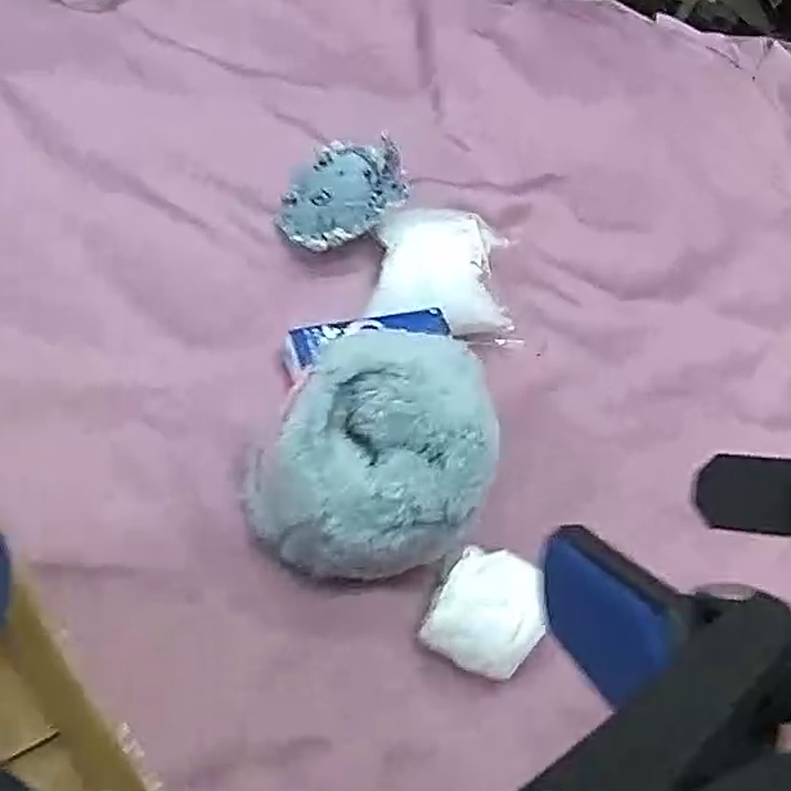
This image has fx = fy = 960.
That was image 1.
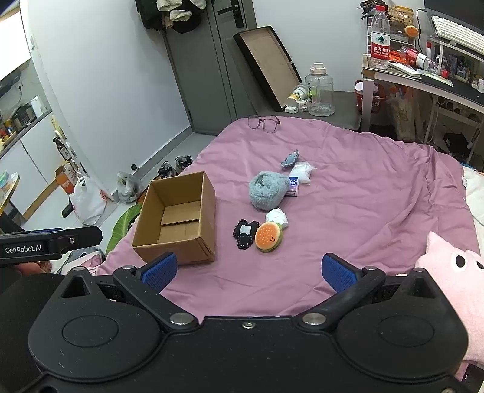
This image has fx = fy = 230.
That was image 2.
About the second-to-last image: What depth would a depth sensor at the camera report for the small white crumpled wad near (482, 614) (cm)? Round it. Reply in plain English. Roughly 33 cm.
